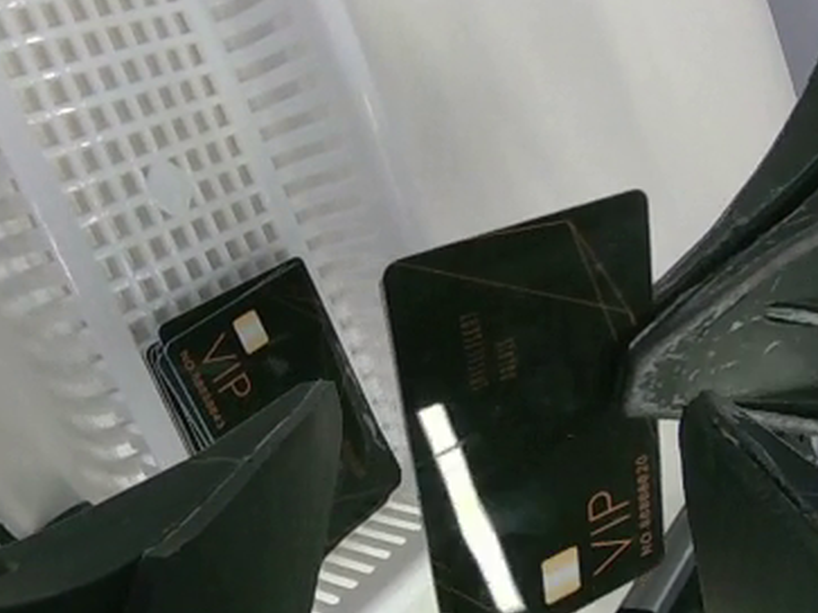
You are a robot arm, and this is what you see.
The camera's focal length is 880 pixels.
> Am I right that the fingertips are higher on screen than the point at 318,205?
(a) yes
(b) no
b
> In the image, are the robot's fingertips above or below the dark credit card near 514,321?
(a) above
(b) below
b
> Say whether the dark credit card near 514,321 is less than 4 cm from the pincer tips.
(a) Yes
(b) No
a
